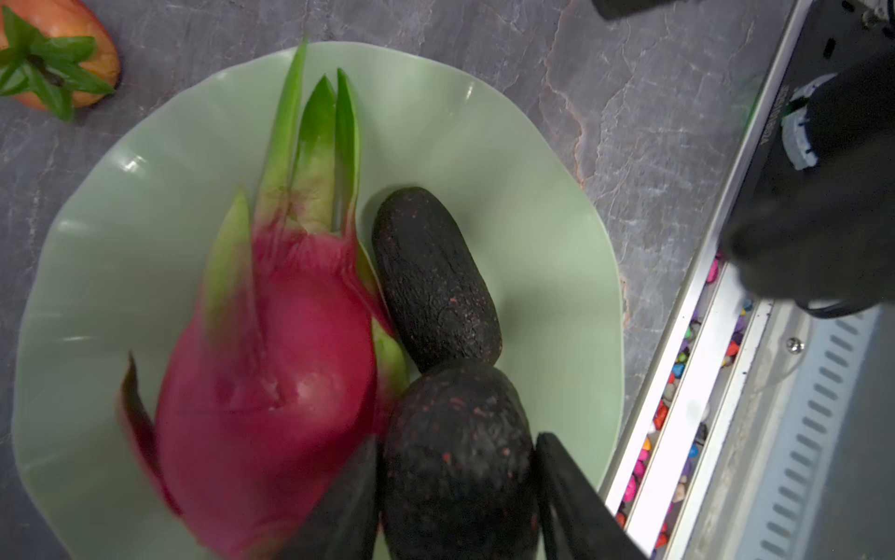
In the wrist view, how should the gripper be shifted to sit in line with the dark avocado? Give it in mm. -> 5 to the left; 24 up
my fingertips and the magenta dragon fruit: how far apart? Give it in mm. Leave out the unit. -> 57
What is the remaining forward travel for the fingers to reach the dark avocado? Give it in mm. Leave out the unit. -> 61
